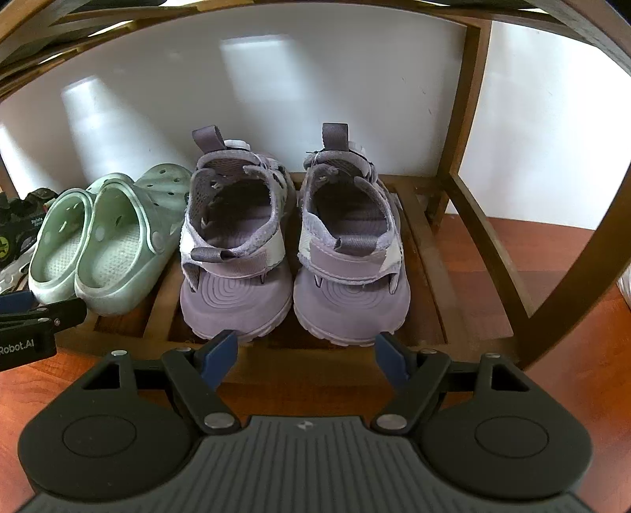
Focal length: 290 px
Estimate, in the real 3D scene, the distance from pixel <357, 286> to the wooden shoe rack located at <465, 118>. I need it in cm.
21.5 centimetres.
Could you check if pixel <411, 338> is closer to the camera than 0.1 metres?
No.
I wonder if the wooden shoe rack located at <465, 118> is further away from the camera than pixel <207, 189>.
Yes.
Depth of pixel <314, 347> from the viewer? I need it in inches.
7.1 inches.
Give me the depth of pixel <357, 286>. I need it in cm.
17.0 centimetres.
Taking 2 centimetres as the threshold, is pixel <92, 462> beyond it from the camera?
Yes.
